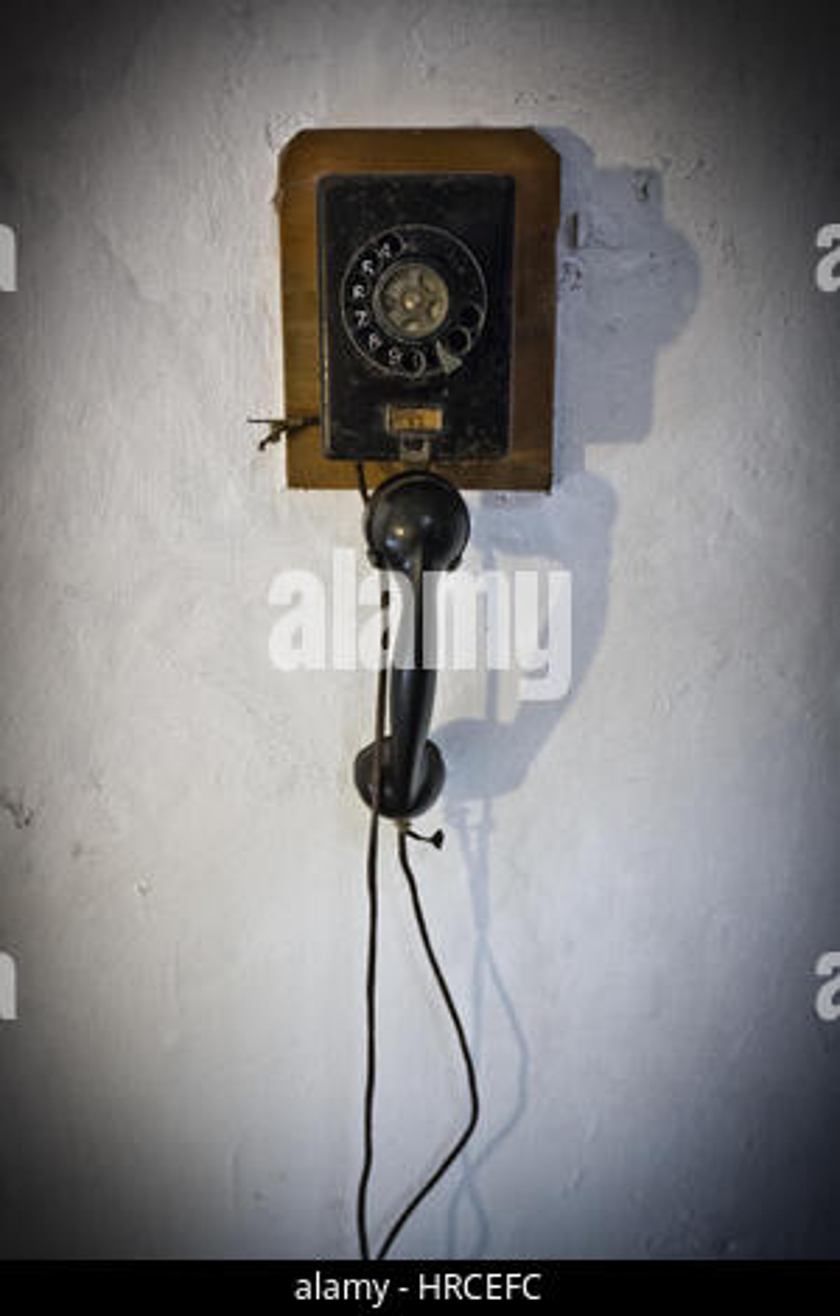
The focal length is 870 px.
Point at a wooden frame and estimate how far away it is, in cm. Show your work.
Pixel: (527, 287)
Edge pixels: (407, 130), (455, 483)
Size in the image = √((455 − 407)² + (483 − 130)²) = 356 px
Actual size ≈ 20.2 cm
Distance from the camera = focal length × actual size / size in the image = 870 × 20.2 / 356 = 49.4 cm
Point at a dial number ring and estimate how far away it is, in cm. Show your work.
Pixel: (413, 301)
Edge pixels: (410, 225), (415, 379)
Size in the image = √((415 − 410)² + (379 − 225)²) = 154 px
Actual size ≈ 8.0 cm
Distance from the camera = focal length × actual size / size in the image = 870 × 8.0 / 154 = 45.2 cm
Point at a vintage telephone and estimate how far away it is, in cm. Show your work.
Pixel: (418, 415)
Edge pixels: (385, 1255), (427, 130)
Size in the image = √((427 − 385)² + (1255 − 130)²) = 1126 px
Actual size ≈ 59.6 cm
Distance from the camera = focal length × actual size / size in the image = 870 × 59.6 / 1126 = 46.0 cm
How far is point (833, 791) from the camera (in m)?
0.59
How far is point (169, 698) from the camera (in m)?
0.57
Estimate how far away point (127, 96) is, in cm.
50.0
